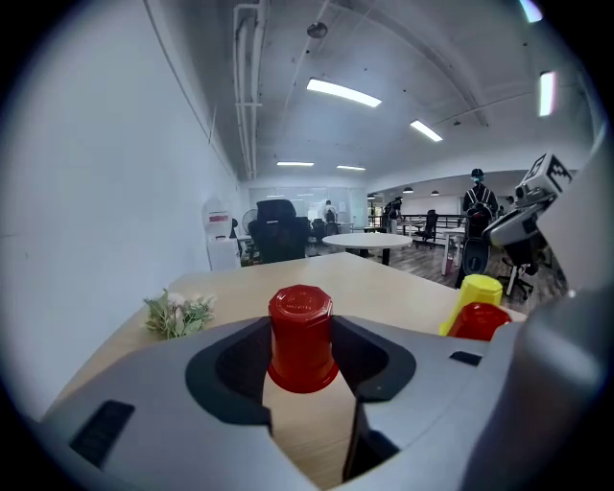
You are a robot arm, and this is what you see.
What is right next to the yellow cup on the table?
A red cup
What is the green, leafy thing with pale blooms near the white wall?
It is a small bunch of flowers and greenery, possibly artificial.
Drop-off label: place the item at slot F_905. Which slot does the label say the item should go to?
F_905
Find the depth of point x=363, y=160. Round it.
519 cm.
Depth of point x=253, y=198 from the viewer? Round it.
496 cm.
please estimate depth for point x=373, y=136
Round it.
379 cm.
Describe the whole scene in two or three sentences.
A gripper holds an upside-down red cup over a light wooden table in a large open office with a white ceiling and strip lights. On the table there are also yellow and red cups on the right and a small bunch of greenery with pale flowers on the left. Chairs, a round white table and a few figures can be seen further back.
